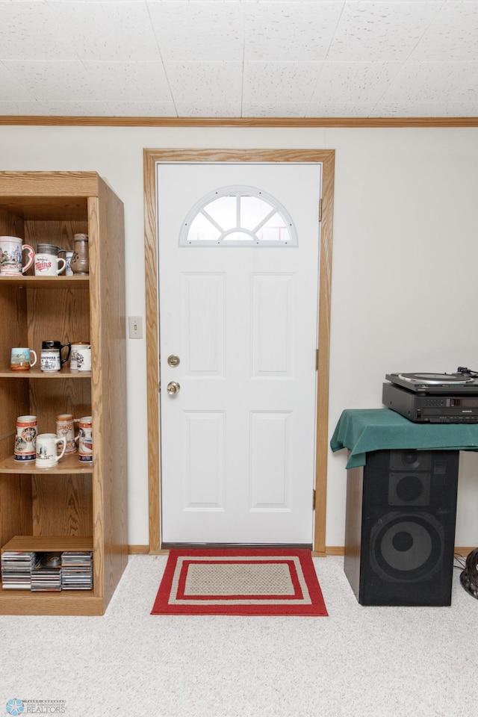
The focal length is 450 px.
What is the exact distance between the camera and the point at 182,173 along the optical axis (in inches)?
93.7

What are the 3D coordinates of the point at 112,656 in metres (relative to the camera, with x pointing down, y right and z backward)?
(1.18, -0.50, -1.78)

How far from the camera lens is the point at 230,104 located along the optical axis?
220 cm

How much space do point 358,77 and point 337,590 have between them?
7.83ft

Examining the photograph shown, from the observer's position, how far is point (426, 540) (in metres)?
2.07

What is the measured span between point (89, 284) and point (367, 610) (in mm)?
2038

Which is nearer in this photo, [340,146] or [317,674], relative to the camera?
[317,674]

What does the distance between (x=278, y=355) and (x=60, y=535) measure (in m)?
1.56

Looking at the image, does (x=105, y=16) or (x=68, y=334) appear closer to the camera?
(x=105, y=16)

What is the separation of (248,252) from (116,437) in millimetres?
1183

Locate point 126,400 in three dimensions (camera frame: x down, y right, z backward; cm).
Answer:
(23, -62, -246)

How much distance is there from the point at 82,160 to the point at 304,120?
119 cm

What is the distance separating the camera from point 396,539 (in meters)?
2.07

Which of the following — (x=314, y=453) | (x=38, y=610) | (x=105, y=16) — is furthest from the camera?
(x=314, y=453)

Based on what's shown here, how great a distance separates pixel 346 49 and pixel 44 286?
1731 mm

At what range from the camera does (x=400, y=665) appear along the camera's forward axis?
1743mm

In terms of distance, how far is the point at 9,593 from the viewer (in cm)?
208

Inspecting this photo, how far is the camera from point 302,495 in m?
2.53

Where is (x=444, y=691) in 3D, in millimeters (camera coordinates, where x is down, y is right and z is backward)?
(1207, 747, -1623)

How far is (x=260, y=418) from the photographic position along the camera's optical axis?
8.21ft

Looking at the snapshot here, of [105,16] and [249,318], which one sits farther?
[249,318]

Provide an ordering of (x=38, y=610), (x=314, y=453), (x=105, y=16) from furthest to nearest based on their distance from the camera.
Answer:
(x=314, y=453) > (x=38, y=610) > (x=105, y=16)

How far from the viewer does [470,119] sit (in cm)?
232
